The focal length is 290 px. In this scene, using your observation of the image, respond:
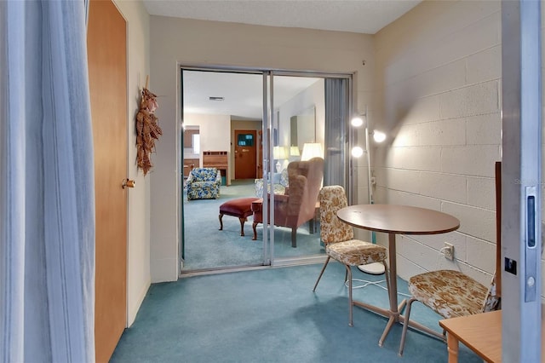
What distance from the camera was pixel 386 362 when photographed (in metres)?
1.72

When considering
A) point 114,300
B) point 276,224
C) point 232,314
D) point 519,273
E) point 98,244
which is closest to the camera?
point 519,273

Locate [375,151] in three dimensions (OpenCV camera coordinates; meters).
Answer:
(1.15, -0.34, 3.30)

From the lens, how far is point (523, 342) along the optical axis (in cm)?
55

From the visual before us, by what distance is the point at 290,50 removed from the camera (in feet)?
10.2

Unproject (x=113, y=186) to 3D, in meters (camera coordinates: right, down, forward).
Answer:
(-0.94, 0.03, 1.74)

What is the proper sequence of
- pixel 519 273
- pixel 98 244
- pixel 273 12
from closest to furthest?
pixel 519 273 < pixel 98 244 < pixel 273 12

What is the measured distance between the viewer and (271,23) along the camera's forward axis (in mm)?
2984

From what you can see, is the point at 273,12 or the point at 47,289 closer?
the point at 47,289

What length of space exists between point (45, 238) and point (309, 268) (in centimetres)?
280

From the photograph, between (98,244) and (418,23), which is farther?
(418,23)

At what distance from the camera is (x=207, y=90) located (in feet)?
17.1

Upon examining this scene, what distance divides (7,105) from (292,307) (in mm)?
2246

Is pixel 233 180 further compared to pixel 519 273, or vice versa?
pixel 233 180

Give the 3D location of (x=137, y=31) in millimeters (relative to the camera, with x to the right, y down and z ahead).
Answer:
(-1086, -1210, 2365)

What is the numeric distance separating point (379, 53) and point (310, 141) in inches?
47.8

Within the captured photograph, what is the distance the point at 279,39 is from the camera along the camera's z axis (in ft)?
10.1

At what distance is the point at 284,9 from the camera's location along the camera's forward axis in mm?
2715

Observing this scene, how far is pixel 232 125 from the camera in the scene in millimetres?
8086

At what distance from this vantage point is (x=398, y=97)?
2945mm

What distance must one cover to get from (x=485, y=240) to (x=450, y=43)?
1523 mm

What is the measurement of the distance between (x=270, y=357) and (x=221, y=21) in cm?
294

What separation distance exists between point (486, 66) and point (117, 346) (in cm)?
306
